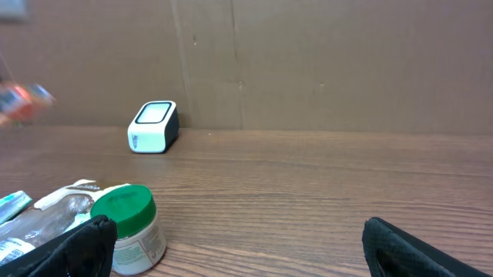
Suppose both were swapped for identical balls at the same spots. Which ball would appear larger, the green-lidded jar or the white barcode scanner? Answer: the green-lidded jar
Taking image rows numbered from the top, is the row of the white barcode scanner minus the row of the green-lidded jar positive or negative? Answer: negative
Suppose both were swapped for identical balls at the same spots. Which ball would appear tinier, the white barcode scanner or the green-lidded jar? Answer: the white barcode scanner
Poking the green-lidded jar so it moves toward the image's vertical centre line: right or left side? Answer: left
